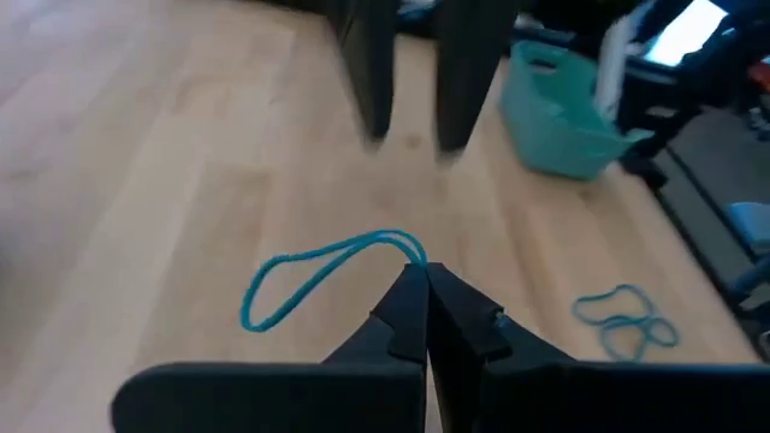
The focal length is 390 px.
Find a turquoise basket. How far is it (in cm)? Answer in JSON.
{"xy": [568, 142], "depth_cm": 34.2}
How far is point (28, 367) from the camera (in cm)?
17.8
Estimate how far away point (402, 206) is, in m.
0.304
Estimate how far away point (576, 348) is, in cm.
25.7
